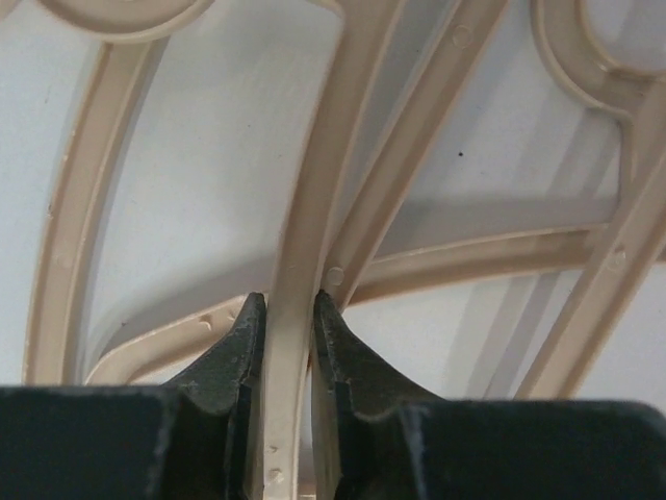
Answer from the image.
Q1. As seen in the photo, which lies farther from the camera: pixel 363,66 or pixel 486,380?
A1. pixel 486,380

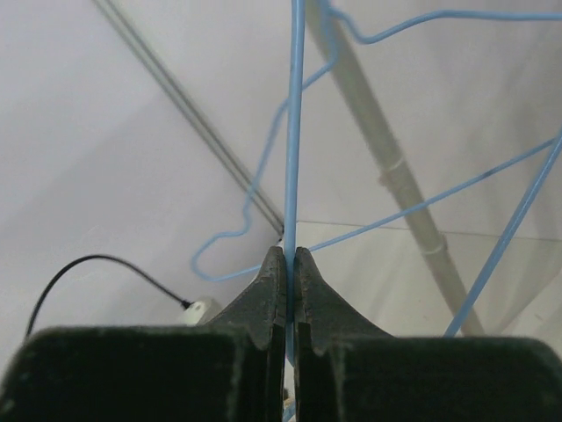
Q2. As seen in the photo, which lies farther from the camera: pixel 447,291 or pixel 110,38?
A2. pixel 110,38

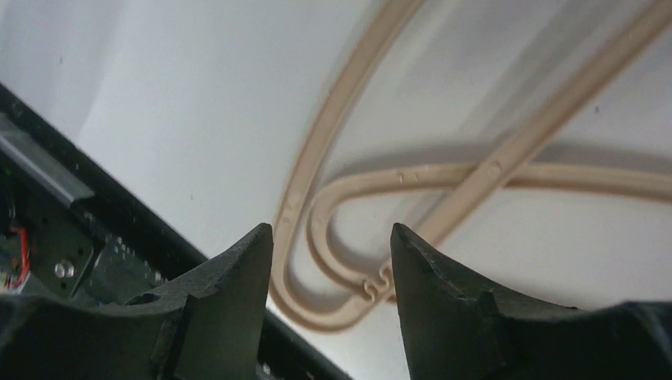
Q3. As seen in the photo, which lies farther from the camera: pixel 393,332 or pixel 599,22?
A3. pixel 393,332

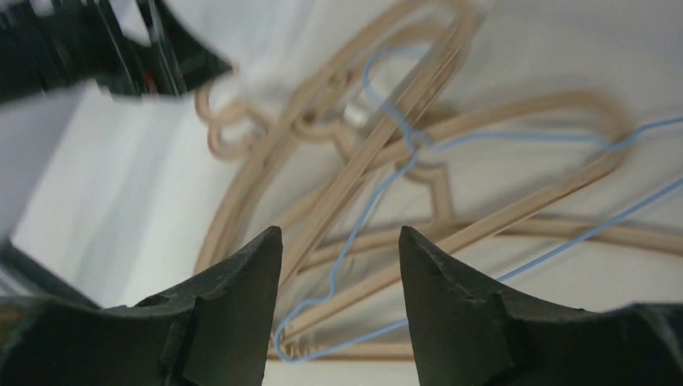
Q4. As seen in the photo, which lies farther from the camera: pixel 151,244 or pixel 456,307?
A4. pixel 151,244

